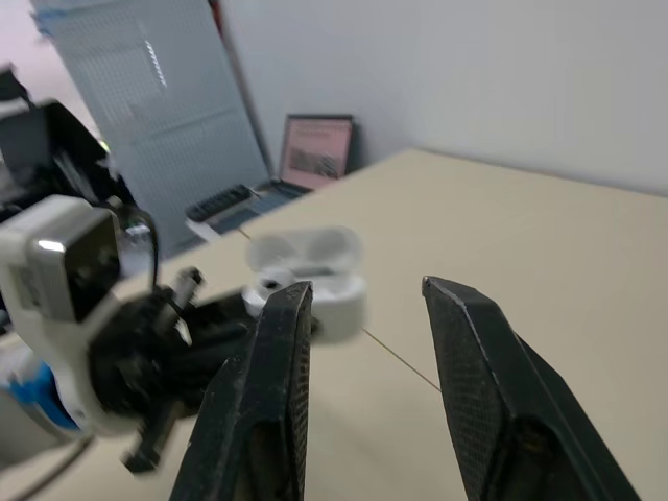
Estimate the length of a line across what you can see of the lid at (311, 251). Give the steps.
Actual size ≈ 5.4 cm
Edge pixels: (246, 254), (361, 249)
Size in pixels = √((361 - 246)² + (254 - 249)²) = 115 px
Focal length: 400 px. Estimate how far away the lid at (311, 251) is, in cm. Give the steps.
Distance from the camera = focal length · actual size / size in pixels = 400 · 5.4 / 115 = 18.8 cm
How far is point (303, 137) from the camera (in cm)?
114.4
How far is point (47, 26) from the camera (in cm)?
112.3
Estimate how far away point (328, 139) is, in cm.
106.0
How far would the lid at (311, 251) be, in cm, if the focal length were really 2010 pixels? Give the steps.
Distance from the camera = focal length · actual size / size in pixels = 2010 · 5.4 / 115 = 94.4 cm
